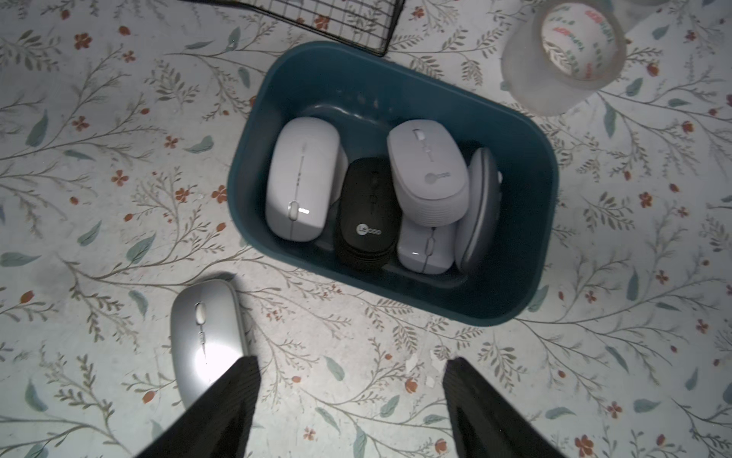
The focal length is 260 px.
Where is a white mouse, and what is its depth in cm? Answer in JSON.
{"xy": [309, 150], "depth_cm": 22.2}
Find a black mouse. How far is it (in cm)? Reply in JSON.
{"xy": [370, 212], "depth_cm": 22.3}
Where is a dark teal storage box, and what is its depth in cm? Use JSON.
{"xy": [326, 80], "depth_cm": 23.0}
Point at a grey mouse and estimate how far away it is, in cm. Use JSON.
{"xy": [207, 328], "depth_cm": 21.0}
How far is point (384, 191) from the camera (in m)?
0.231
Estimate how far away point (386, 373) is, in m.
0.240
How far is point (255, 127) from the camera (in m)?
0.195
